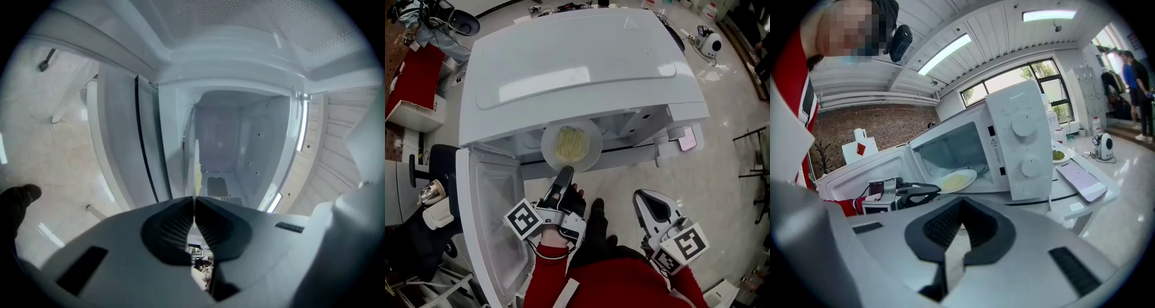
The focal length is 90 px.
> What's the range from the camera to the point at column 919, row 186, in millimetres?
198 mm.
> Identify whichever of the point at column 956, row 94 and the point at column 1036, row 109 lies farther from the camera.
The point at column 956, row 94.
> How far into the scene is the point at column 907, row 128, counting from the camera, in millimetres?
2058 mm.
> is the camera less than 200 mm away from the point at column 987, row 98
Yes.
> What is the distance between the point at column 956, row 94 and the point at column 907, row 128, measured point to point, in millimetres?
1847 mm.
> what depth is the point at column 977, row 189 at
In millimetres, please.
252 mm.
> Let me know the depth of the point at column 986, row 151. In millimetres, please.
190 mm.
> Find the distance between the point at column 987, row 98 and the point at column 986, row 151. In millimetres, please.
104 mm.
